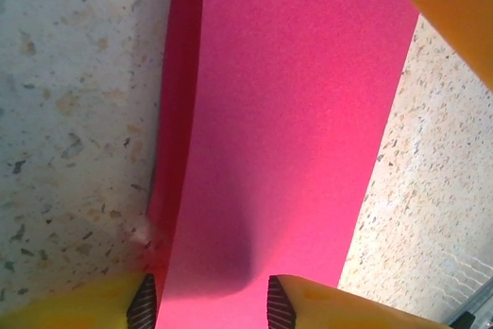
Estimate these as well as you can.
1. How much do the fingers need to go left or right to get in line with the pink paper seen at x=306, y=30? (Unit: inches) Count right as positive.
0.9
2. What's the along-axis gap between the gripper tips and the pink paper seen at x=306, y=30? (Unit: inches)
1.1
